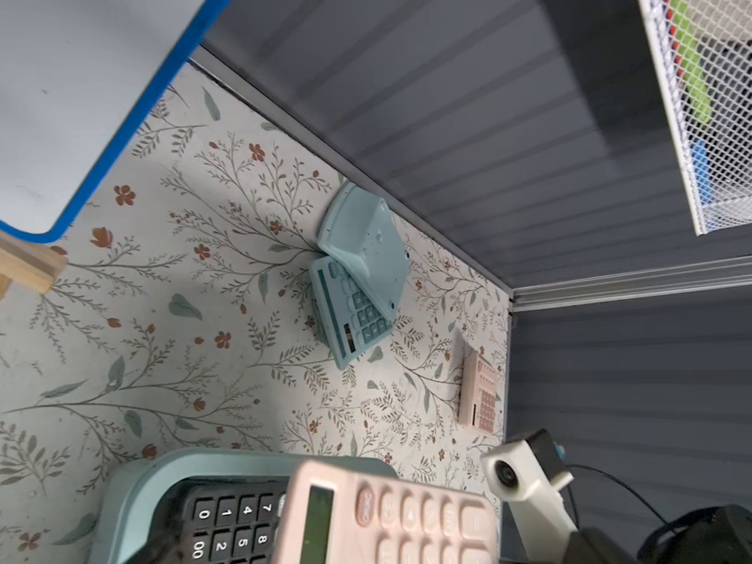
If the pink calculator at (387, 554) is going to bump into the black calculator at (222, 513) by moving sideways, it has to move which way in the picture, left or right?

left

Does nudging the black calculator at (222, 513) toward the right edge of the picture mean closing in on the pink calculator at (387, 554) sideways?

yes

Considering only the black calculator at (222, 513) and the pink calculator at (387, 554), is the pink calculator at (387, 554) in the foreground or the background?

the foreground

